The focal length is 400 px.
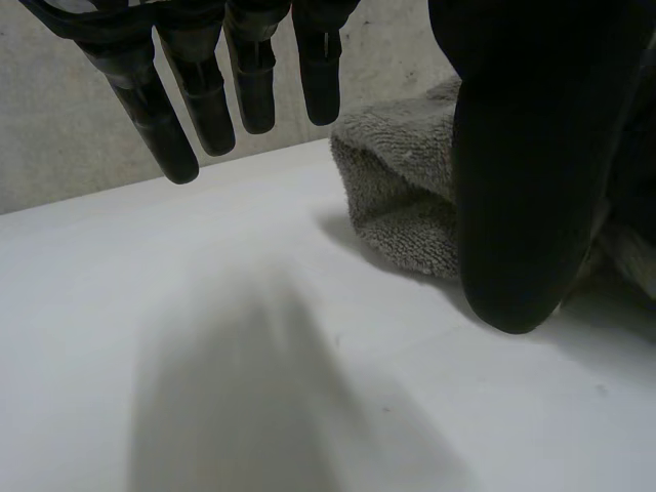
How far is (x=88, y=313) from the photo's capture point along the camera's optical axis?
26.7 cm

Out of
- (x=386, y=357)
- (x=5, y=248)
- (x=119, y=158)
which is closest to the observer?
(x=386, y=357)

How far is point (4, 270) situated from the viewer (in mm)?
369

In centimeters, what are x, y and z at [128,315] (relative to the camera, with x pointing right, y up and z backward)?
(-12.9, -4.2, -25.7)

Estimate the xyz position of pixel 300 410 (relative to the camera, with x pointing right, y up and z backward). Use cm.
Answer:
(-1.2, -6.7, -16.7)

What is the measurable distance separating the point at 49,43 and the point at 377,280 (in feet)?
1.848

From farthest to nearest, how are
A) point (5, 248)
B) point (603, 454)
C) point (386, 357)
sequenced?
point (5, 248) > point (386, 357) > point (603, 454)

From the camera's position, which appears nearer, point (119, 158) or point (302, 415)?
point (302, 415)

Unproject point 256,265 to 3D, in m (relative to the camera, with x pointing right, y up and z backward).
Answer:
(-0.053, -0.012, -0.296)

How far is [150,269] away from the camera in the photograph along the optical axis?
0.317 m

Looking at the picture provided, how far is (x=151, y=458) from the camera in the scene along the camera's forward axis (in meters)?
0.155

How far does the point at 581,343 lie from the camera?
0.592ft

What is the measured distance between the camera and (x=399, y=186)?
0.248m

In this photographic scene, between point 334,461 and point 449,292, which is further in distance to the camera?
point 449,292

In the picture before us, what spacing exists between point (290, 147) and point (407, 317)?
0.522 meters

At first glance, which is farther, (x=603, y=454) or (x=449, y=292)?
(x=449, y=292)

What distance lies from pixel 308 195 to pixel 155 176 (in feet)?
1.063

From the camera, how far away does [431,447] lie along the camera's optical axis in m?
0.144

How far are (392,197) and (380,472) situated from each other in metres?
0.162

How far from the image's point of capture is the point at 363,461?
14.2 centimetres

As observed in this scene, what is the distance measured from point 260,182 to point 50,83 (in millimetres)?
326

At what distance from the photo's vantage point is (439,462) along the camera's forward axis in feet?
0.453

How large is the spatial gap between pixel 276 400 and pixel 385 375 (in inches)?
1.94
